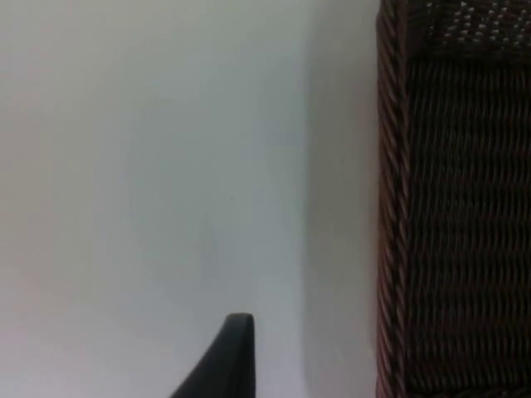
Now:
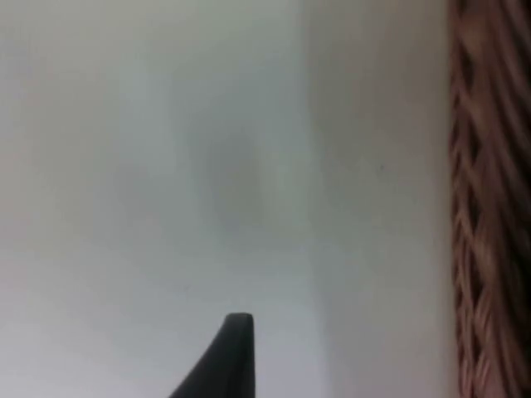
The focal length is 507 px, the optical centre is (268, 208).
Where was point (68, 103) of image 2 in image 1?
[201, 93]
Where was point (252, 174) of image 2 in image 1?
[281, 145]
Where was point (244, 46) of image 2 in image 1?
[287, 85]
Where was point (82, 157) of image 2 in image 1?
[201, 119]
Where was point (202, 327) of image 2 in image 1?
[242, 218]
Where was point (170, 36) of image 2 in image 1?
[253, 74]
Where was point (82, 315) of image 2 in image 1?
[183, 196]
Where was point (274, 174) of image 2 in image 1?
[292, 147]
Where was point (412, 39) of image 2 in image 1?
[369, 98]
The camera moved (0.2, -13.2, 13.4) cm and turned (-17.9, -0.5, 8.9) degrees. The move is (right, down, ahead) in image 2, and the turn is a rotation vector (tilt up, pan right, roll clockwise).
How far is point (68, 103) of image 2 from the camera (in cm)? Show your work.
Match in image 1: (201, 93)
Lens distortion: small
Corrected for the turn = (201, 93) rotated by (17.9, 0.5, -8.9) degrees = (165, -78)
Disparity in y = -78 - 103 = -181 px
Pixels from centre = -78 - 208 = -286 px
Depth = (focal length · move down - pixels from centre · move ahead) / disparity = (507 · (-13.2) - (-286) · 13.4) / (-181) = (-6692.4 - (-3832.4)) / (-181) = -2860 / (-181) = 15.8 cm
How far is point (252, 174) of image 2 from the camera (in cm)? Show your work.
Match in image 1: (281, 145)
Lens distortion: small
Corrected for the turn = (281, 145) rotated by (17.9, 0.5, -8.9) degrees = (263, -29)
Disparity in y = -29 - 174 = -203 px
Pixels from centre = -29 - 208 = -237 px
Depth = (focal length · move down - pixels from centre · move ahead) / disparity = (507 · (-13.2) - (-237) · 13.4) / (-203) = (-6692.4 - (-3175.8)) / (-203) = -3516.6 / (-203) = 17.3 cm
